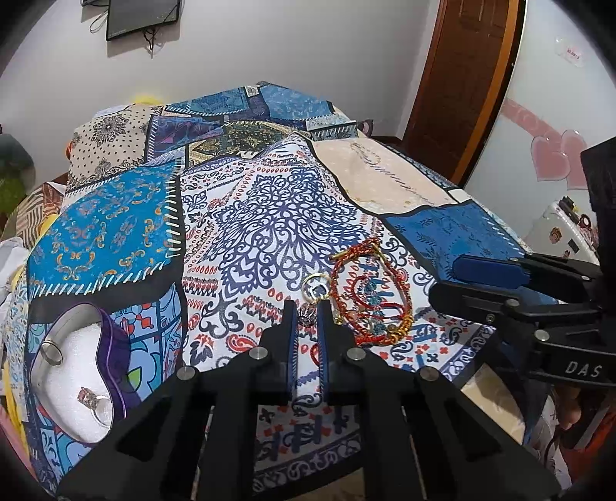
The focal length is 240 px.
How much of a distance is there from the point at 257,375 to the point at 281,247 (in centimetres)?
8.9

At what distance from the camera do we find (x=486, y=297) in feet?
0.295

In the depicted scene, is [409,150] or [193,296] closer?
[193,296]

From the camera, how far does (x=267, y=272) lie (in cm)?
13.7

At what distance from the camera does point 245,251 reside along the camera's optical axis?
0.466 feet

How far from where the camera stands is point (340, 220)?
7.34 inches

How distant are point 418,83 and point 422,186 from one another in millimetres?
2043

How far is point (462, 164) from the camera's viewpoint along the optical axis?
0.986 metres

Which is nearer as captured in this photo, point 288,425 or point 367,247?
point 288,425

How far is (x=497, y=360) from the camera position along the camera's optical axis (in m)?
0.088

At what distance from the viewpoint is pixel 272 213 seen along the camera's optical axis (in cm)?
16.5

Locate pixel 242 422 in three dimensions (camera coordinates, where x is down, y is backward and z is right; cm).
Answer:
(4.5, -4.8, -1.7)

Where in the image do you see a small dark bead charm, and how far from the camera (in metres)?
[309, 314], 0.127 metres

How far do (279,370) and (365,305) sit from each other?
75 mm

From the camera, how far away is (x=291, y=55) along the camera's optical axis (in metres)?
1.099

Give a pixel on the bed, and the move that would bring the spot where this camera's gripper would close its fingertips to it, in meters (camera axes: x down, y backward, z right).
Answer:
(270, 216), offset (-0.057, -0.032, -0.026)

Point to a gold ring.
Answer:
[317, 282]

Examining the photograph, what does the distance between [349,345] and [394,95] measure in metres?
2.217

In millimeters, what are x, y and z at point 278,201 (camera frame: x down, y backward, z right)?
(-36, -177, -23)

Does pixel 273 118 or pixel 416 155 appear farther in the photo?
pixel 416 155
